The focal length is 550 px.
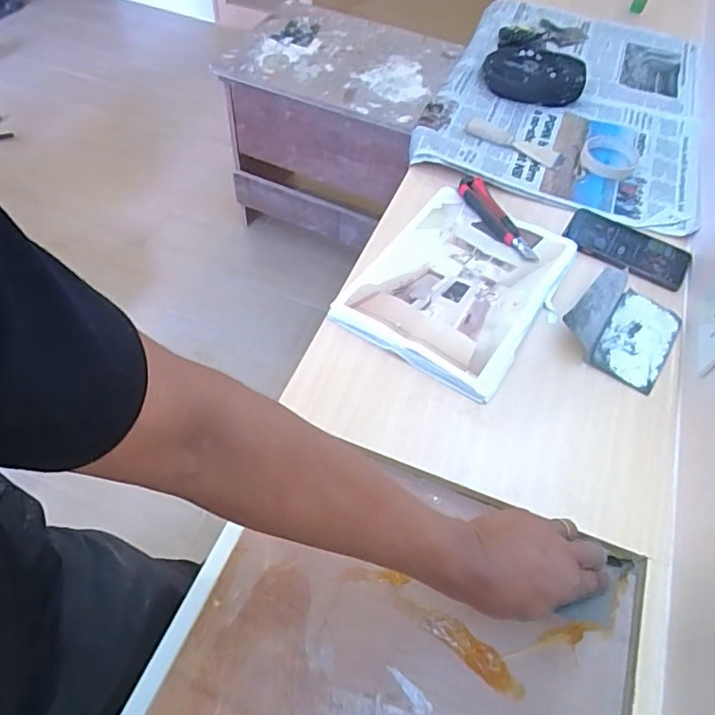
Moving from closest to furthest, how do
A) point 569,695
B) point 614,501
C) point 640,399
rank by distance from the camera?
point 569,695, point 614,501, point 640,399

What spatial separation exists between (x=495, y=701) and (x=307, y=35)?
1591mm

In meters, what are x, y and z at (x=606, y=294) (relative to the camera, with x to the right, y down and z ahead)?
(0.299, -0.075, 0.659)

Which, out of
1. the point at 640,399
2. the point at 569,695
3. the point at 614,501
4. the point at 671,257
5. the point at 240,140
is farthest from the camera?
the point at 240,140

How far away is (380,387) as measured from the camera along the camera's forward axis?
622 millimetres

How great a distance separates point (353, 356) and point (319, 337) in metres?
0.05

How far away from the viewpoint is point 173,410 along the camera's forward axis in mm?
284

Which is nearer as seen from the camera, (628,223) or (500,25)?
(628,223)

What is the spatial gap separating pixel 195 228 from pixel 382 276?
1.32 metres

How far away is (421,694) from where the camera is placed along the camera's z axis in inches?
18.53

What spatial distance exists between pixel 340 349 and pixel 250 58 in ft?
3.73

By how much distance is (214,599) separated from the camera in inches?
19.97

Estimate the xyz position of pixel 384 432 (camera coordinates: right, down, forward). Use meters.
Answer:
(0.029, 0.081, 0.591)

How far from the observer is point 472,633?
49.8 cm

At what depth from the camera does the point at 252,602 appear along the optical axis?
508mm

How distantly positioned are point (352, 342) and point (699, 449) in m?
0.38

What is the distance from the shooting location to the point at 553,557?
44.9 centimetres

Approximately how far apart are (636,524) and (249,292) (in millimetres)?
1413

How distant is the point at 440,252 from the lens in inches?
28.48

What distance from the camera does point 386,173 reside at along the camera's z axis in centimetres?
146.8

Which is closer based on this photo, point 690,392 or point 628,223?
point 690,392

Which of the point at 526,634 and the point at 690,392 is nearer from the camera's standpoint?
the point at 526,634

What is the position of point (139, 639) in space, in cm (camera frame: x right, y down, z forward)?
(-24.0, 31.0, 60.5)
